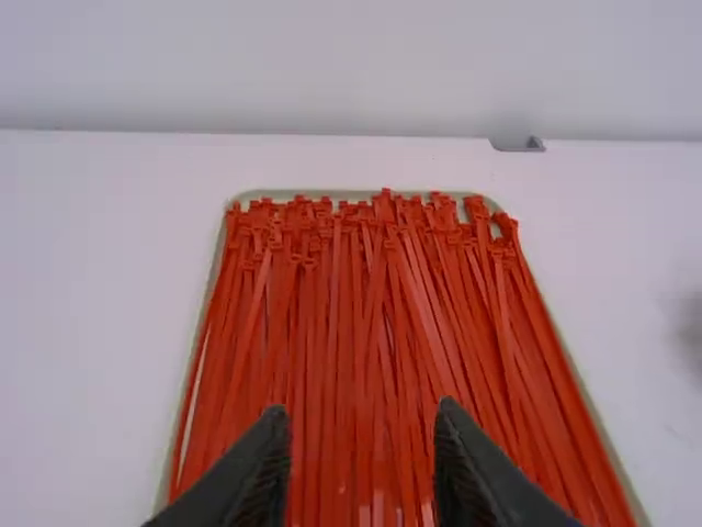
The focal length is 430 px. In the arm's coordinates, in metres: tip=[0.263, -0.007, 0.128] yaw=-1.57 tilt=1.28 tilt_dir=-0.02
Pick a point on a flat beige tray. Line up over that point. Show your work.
Flat beige tray: pixel (242, 199)
Where the gripper would land: below the picture
Offset right in the picture: about -0.105 m
Offset up in the picture: about 0.299 m
Picture right, in the arm's axes = (cos(yaw), sin(yaw)) = (cos(-1.57), sin(-1.57)) = (0.001, -1.000)
Picture up, in the arm's axes = (-sin(yaw), cos(yaw)) = (1.000, 0.001)
Move = offset right * picture right + offset up * picture up = -0.105 * (0.001, -1.000) + 0.299 * (1.000, 0.001) = (0.299, 0.105) m
Target = tip + move = (0.263, -0.007) + (0.299, 0.105) = (0.562, 0.098) m
Length of the move = sqrt(0.299^2 + 0.105^2) = 0.317 m
Lined up already (within 0.02 m)? 0.317 >= 0.02, so no
